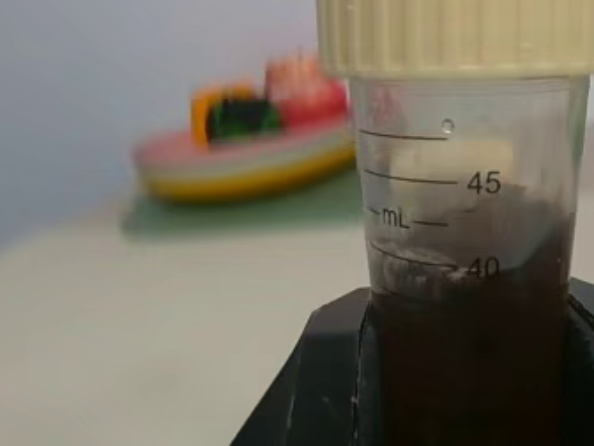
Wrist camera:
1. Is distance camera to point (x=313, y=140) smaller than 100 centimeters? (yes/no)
Yes
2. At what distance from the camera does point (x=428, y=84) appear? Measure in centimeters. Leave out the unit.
6.9
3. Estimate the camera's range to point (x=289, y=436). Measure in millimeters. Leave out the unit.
65
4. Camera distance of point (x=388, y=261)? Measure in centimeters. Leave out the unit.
7.9
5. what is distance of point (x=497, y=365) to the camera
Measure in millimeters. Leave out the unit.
75
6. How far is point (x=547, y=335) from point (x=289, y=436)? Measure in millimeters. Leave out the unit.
32
